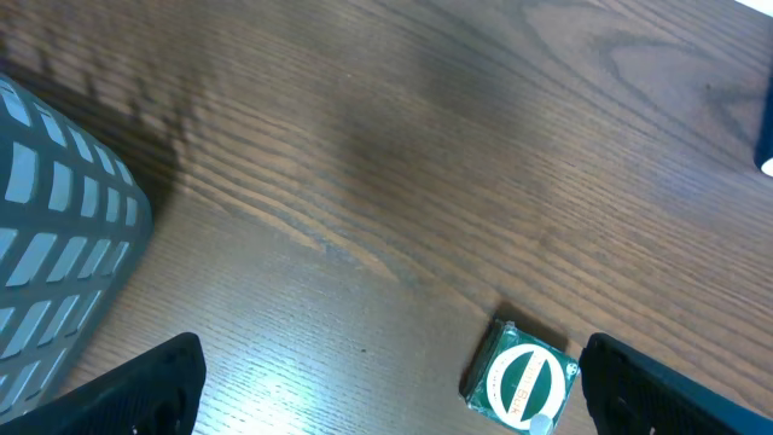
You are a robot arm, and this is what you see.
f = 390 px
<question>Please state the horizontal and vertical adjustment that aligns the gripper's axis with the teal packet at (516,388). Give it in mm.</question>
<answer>The gripper should go 87 millimetres to the right and 149 millimetres down.</answer>
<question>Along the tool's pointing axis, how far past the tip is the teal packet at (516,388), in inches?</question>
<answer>About 5 inches, forward only.</answer>
